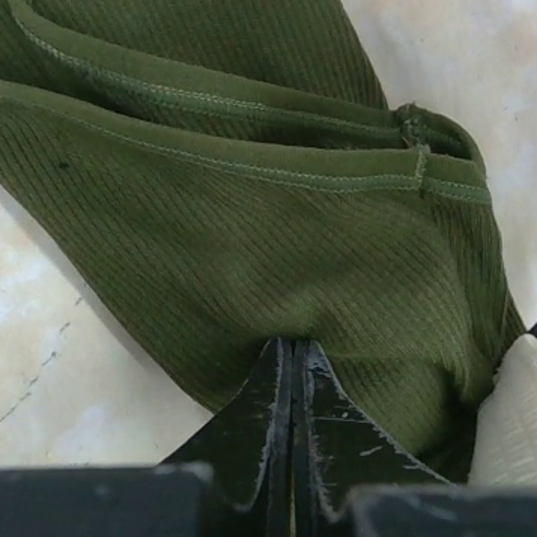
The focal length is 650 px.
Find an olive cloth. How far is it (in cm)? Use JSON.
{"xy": [148, 78], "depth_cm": 13.6}
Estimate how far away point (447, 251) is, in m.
0.142
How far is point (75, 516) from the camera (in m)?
0.032
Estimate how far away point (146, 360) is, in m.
0.152
